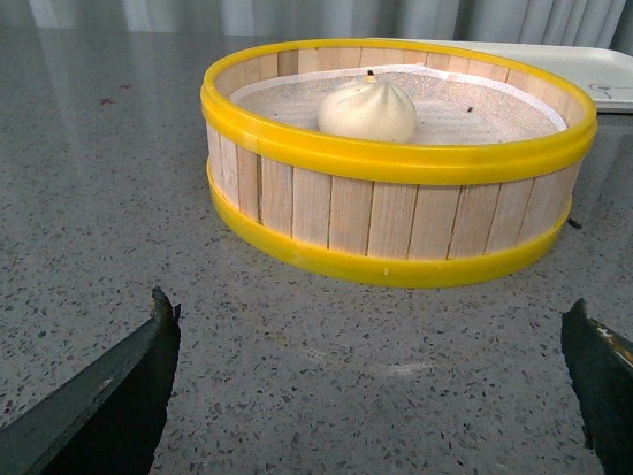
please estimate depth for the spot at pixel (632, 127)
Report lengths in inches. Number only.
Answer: 16.4
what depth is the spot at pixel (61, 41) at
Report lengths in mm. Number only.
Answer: 628
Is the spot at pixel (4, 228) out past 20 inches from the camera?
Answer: No
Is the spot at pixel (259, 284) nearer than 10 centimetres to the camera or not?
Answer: No
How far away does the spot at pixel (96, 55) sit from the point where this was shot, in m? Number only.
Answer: 0.571
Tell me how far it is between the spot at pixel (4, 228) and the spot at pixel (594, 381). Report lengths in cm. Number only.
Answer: 26.4
